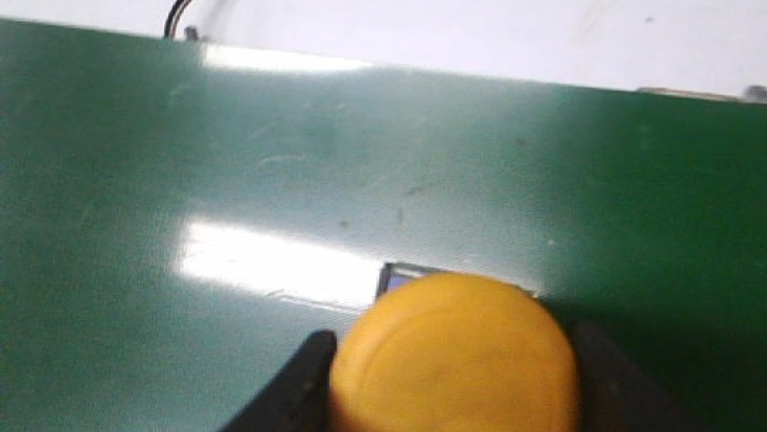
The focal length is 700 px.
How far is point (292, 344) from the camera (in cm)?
23.1
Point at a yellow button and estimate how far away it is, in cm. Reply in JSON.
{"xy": [454, 377], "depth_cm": 9.5}
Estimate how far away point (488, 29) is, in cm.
31.3
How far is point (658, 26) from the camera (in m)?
0.303
